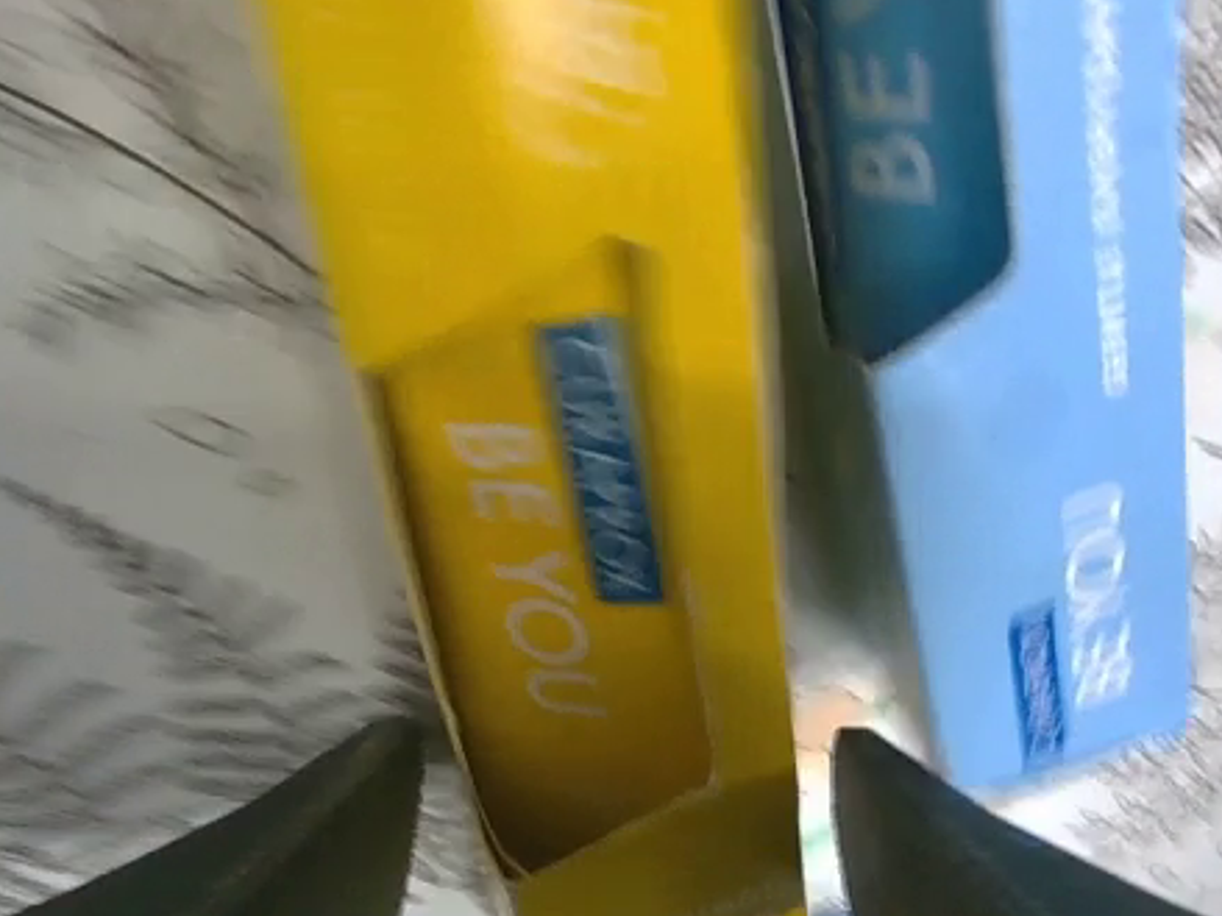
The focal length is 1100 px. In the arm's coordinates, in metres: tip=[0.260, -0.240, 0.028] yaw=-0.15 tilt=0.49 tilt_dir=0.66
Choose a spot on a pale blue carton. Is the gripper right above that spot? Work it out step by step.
Pale blue carton: pixel (981, 84)
Going straight down, the gripper lands at: (619, 749)
Error right in the picture: about 0.023 m
Error up in the picture: about 0.083 m
Picture right, in the arm's axes = (cos(yaw), sin(yaw)) = (cos(-0.15), sin(-0.15)) = (0.989, -0.149)
Picture up, in the arm's axes = (-sin(yaw), cos(yaw)) = (0.149, 0.989)
Move = error right * picture right + error up * picture up = 0.023 * (0.989, -0.149) + 0.083 * (0.149, 0.989) = (0.035, 0.079) m
Target = tip + move = (0.260, -0.240) + (0.035, 0.079) = (0.295, -0.161) m
Length of the move = sqrt(0.035^2 + 0.079^2) = 0.086 m
Lined up (within 0.02 m)? 0.086 >= 0.02, so no
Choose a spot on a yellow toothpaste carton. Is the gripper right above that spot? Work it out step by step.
Yellow toothpaste carton: pixel (524, 121)
Going straight down, the gripper lands at: (619, 749)
Error right in the picture: about -0.017 m
Error up in the picture: about 0.082 m
Picture right, in the arm's axes = (cos(yaw), sin(yaw)) = (cos(-0.15), sin(-0.15)) = (0.989, -0.149)
Picture up, in the arm's axes = (-sin(yaw), cos(yaw)) = (0.149, 0.989)
Move = error right * picture right + error up * picture up = -0.017 * (0.989, -0.149) + 0.082 * (0.149, 0.989) = (-0.005, 0.084) m
Target = tip + move = (0.260, -0.240) + (-0.005, 0.084) = (0.255, -0.156) m
Length of the move = sqrt((-0.005)^2 + 0.084^2) = 0.084 m
Lined up (within 0.02 m)? 0.084 >= 0.02, so no
